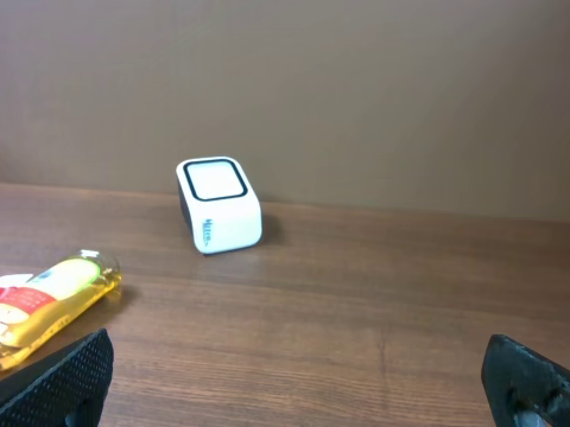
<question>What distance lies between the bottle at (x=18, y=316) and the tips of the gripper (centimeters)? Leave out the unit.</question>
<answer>31.5</answer>
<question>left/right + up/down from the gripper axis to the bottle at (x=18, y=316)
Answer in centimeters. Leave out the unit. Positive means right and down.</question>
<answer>-22.8, 13.4</answer>
